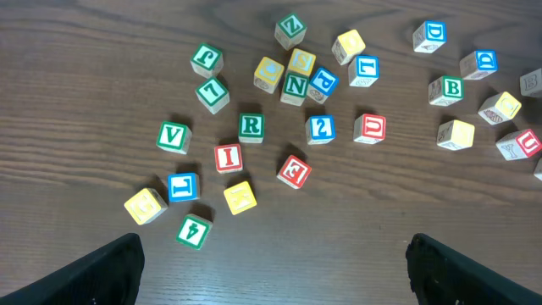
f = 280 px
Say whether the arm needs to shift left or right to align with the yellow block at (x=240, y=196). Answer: left
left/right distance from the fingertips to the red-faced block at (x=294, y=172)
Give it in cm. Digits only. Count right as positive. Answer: +2.5
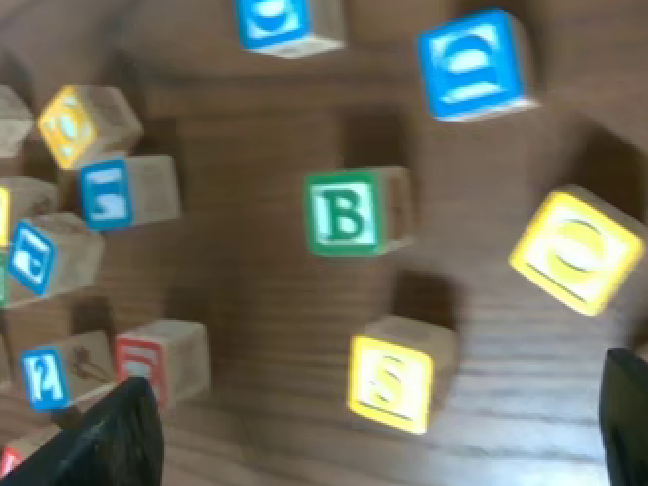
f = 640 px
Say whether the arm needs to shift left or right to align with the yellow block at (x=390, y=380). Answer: right
